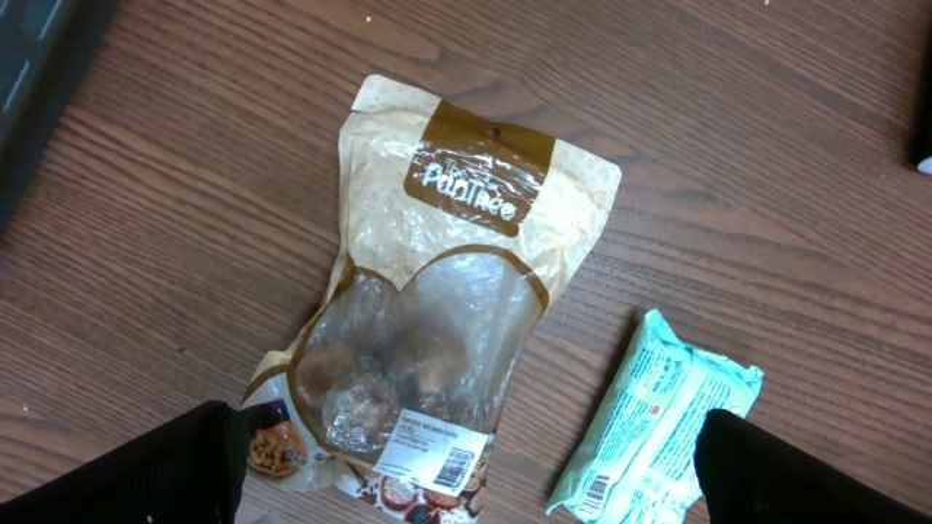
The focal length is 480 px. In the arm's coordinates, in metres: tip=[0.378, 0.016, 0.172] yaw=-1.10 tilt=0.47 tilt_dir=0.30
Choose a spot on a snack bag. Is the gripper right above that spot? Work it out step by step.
Snack bag: at (436, 291)
Where the gripper would land: (440, 331)
Error right in the picture ~ -0.002 m
Error up in the picture ~ 0.020 m
Picture right, in the arm's axes = (cos(yaw), sin(yaw)) = (cos(-1.10), sin(-1.10)) = (0.454, -0.891)
Picture up, in the arm's axes = (-sin(yaw), cos(yaw)) = (0.891, 0.454)
Move = error right * picture right + error up * picture up = -0.002 * (0.454, -0.891) + 0.020 * (0.891, 0.454) = (0.017, 0.011) m
Target = tip + move = (0.378, 0.016) + (0.017, 0.011) = (0.395, 0.027) m
Length of the move = sqrt(0.017**2 + 0.011**2) = 0.02025 m
Lined up (within 0.02 m)? 0.02025 >= 0.02, so no
